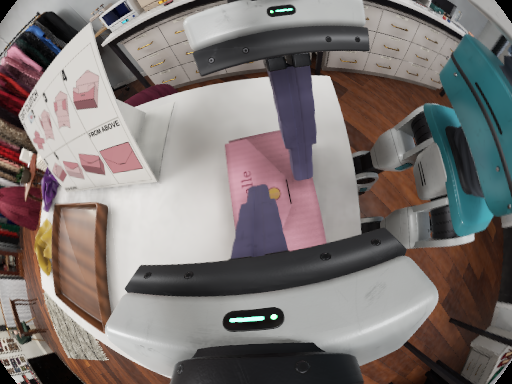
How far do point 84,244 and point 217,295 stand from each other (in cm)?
49.1

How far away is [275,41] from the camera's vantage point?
93mm

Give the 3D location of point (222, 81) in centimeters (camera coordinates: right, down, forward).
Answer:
(-30.2, -99.8, 144.5)

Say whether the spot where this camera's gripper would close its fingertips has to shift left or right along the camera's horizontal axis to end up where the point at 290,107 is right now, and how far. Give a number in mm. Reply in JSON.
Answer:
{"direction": "right", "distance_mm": 24}

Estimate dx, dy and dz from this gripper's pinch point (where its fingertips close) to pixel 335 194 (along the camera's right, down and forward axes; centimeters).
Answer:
(11.6, 0.0, 5.3)

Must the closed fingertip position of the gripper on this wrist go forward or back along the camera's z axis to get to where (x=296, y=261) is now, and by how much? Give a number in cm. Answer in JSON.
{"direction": "back", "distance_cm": 13.9}

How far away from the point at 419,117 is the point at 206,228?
59.8 centimetres

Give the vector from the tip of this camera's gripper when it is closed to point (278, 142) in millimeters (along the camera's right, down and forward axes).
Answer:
(25, -68, 27)

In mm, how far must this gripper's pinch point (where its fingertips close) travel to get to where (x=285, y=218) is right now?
40

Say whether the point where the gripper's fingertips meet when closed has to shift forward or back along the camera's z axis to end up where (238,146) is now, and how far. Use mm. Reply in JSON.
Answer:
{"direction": "forward", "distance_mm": 31}

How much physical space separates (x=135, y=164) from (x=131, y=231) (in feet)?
0.43

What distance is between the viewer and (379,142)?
0.51 m

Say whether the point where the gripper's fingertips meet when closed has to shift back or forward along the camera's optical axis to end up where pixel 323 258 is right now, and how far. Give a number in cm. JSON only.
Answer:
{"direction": "back", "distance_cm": 14.2}

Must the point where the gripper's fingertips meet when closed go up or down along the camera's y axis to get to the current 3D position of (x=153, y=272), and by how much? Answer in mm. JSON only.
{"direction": "down", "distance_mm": 36}

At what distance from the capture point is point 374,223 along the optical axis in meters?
0.54

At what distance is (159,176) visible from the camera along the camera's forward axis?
314 millimetres

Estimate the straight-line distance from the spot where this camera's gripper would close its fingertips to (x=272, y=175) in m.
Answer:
0.03

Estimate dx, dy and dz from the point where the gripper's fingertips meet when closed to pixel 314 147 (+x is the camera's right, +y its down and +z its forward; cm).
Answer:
(9.1, -7.6, 7.5)

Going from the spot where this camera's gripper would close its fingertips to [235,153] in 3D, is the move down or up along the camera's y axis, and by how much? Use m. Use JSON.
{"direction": "up", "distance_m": 0.054}

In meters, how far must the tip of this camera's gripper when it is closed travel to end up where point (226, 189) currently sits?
0.10
